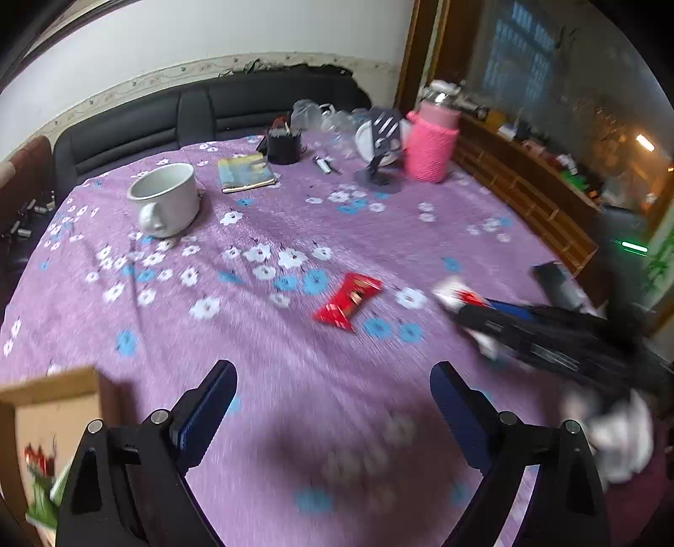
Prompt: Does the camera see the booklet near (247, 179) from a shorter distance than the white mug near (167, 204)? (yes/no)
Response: No

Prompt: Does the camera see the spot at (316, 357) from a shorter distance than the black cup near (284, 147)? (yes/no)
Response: Yes

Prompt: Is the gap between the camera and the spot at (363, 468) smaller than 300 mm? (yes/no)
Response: Yes

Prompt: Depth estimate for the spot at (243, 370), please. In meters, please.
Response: 0.180 m

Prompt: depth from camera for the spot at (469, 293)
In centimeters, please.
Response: 19.9 cm

